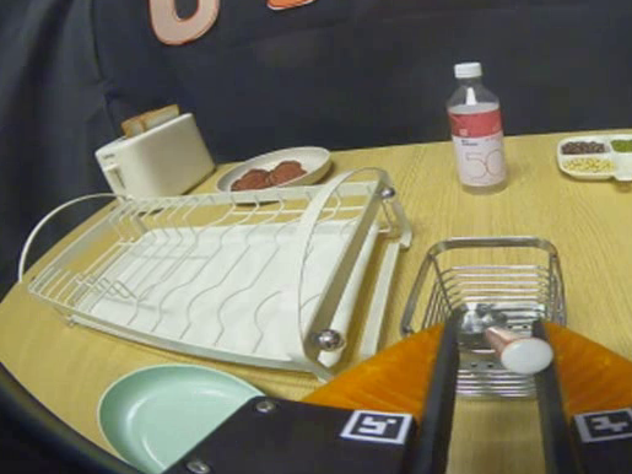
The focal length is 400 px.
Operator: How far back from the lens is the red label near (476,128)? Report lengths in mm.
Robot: about 400 millimeters
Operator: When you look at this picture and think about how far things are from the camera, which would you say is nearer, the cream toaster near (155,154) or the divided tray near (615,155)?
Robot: the divided tray
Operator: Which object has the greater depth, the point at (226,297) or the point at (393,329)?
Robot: the point at (226,297)
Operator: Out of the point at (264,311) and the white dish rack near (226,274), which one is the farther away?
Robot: the white dish rack near (226,274)
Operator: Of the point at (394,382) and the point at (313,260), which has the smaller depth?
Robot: the point at (394,382)
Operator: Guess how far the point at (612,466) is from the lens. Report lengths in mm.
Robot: about 49 millimeters
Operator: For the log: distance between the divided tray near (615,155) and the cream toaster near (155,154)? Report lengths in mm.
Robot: about 723 millimeters
